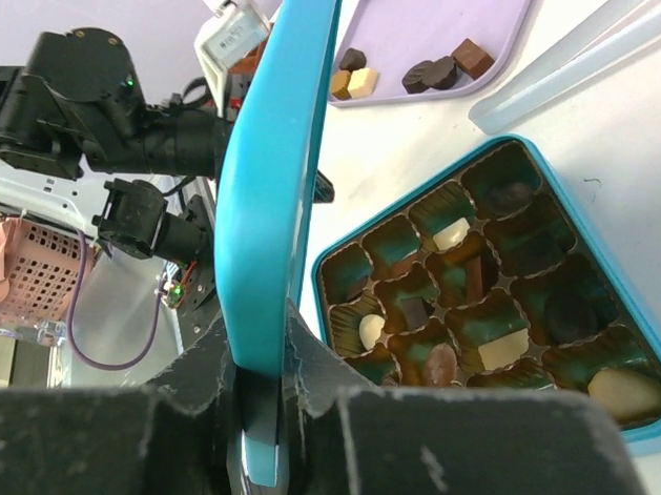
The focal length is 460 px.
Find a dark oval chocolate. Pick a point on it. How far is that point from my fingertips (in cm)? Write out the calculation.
Where the fingertips would meet: at (260, 305), depth ~ 15.0 cm
Dark oval chocolate: at (570, 314), depth ~ 25.0 cm
Ahead = object depth - fingertip depth = 25.0 - 15.0 = 10.0 cm
Right of the fingertips ~ 17.0 cm
Down from the fingertips ~ 1.7 cm
Straight-line distance = sqrt(ahead**2 + right**2 + down**2) = sqrt(10.0**2 + 17.0**2 + 1.7**2) = 19.8 cm
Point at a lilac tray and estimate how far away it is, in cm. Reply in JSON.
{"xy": [406, 32], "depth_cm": 47.4}
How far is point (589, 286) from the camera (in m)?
0.243
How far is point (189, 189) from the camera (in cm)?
74.6
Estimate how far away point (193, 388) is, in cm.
7.6
